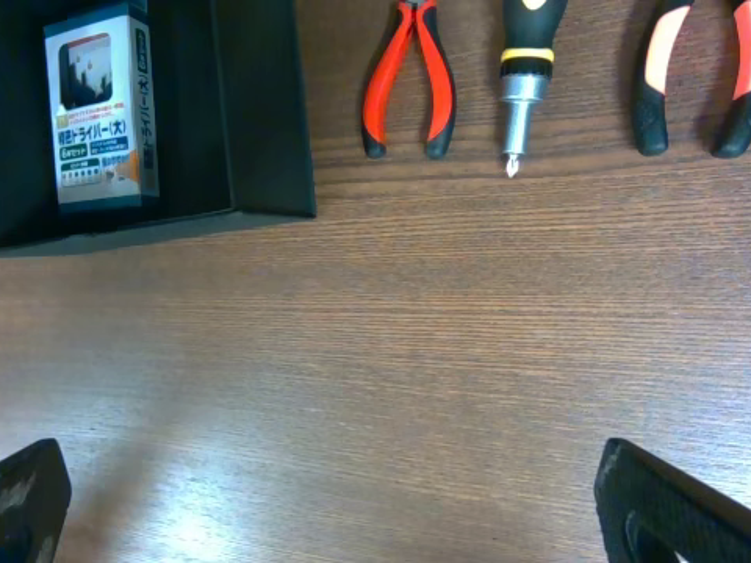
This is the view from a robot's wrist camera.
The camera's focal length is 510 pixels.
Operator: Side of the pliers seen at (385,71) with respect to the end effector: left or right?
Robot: Right
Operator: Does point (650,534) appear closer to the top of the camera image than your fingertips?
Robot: No
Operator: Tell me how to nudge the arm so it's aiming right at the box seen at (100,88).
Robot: Left 161 mm; up 48 mm
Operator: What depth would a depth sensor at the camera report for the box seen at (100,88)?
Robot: 338 mm
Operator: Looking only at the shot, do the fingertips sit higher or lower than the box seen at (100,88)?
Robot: Lower
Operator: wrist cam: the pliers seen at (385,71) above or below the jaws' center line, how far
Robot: Up 60 mm
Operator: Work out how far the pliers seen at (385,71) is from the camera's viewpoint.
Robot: 279 mm
